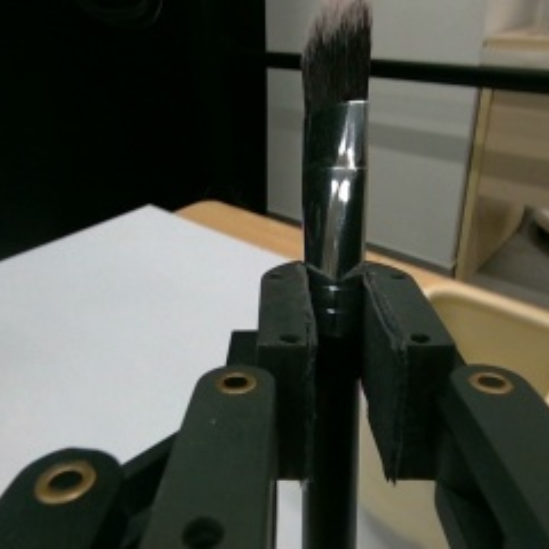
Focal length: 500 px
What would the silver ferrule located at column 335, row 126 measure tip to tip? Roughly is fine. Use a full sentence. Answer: The physical length of the silver ferrule located at column 335, row 126 comes to roughly 4 centimetres.
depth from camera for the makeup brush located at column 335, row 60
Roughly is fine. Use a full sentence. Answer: The estimated depth of the makeup brush located at column 335, row 60 from the camera is 8 centimetres.
